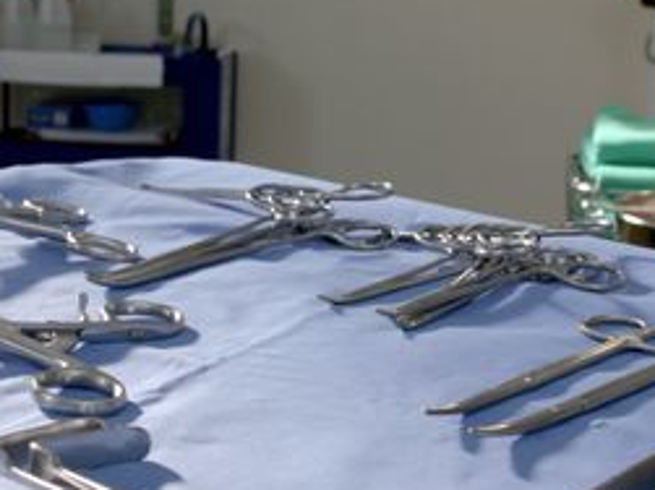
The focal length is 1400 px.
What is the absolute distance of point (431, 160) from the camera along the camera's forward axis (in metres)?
3.06

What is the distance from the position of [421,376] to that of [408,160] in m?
2.36

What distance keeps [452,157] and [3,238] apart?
7.13 feet

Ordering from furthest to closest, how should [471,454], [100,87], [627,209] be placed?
[100,87], [627,209], [471,454]

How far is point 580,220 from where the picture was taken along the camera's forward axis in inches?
50.7

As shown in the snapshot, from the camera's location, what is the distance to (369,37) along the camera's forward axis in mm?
3007

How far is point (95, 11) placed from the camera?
3057 mm

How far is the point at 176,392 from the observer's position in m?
0.69

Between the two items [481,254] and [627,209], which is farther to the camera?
[627,209]

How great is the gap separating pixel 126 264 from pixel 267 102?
2190mm

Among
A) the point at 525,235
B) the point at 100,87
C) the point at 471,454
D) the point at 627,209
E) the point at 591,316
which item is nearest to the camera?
the point at 471,454

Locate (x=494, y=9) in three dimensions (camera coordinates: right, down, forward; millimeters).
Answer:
(350, -496, 2942)

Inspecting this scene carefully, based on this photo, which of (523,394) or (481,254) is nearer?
(523,394)

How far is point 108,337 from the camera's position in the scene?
2.47ft

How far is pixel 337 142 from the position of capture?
10.1 feet

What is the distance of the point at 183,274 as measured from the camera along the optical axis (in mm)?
889

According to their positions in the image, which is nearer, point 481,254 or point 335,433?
point 335,433

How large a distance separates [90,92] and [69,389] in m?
2.35

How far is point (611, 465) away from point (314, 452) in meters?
0.13

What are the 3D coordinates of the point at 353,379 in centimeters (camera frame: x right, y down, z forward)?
(1, 7, 72)

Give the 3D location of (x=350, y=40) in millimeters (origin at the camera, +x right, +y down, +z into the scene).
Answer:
(50, -442, 3013)

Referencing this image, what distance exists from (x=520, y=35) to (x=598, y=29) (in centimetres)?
16

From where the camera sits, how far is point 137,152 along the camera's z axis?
2736mm
